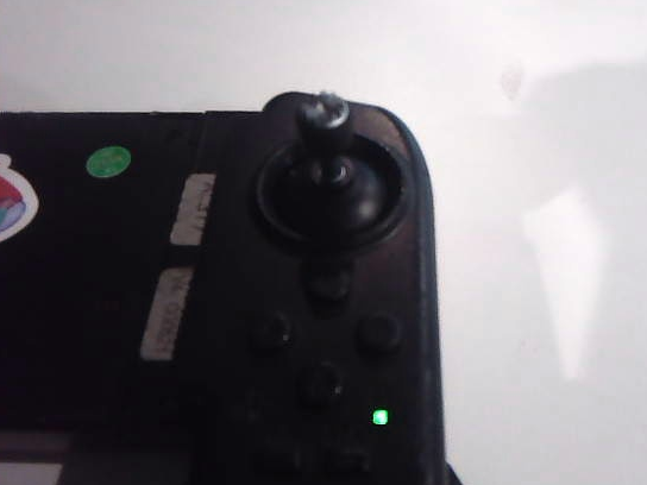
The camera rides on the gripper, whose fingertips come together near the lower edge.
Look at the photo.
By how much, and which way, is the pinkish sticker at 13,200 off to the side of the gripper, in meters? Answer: Roughly 0.072 m to the left.
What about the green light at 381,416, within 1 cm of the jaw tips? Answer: No
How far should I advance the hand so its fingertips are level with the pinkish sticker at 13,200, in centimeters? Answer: Around 4.5 cm forward.
